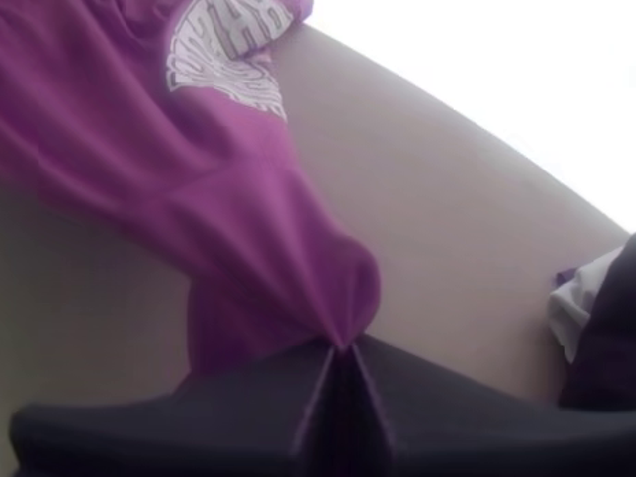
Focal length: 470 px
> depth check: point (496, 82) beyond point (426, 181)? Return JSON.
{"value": true}
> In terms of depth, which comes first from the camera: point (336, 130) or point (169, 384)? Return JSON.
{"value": "point (169, 384)"}
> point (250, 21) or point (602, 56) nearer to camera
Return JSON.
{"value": "point (250, 21)"}
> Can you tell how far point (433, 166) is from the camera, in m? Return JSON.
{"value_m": 0.408}
